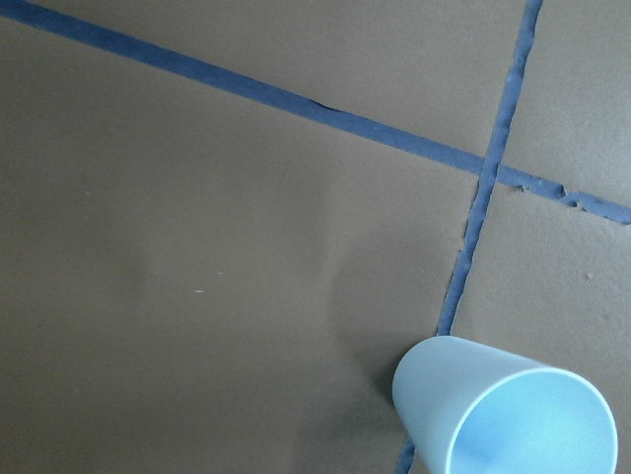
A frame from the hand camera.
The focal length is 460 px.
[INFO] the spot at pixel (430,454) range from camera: 0.181m
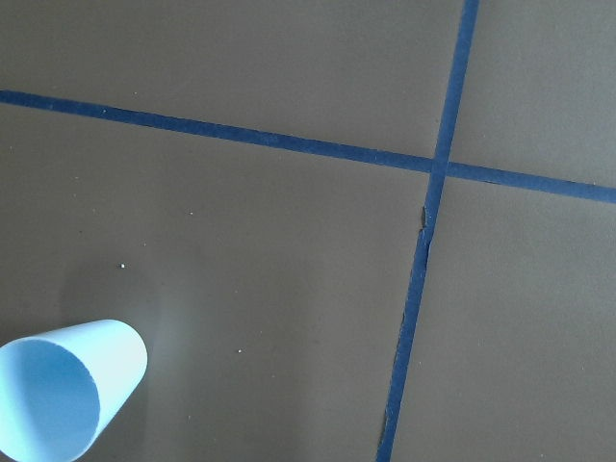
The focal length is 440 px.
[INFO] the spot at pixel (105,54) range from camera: 0.321m
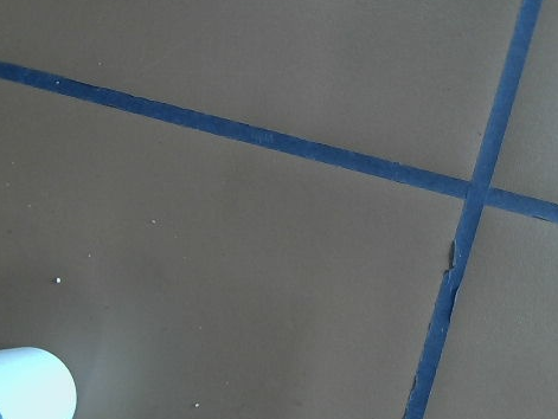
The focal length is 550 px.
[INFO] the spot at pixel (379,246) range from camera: 0.299m
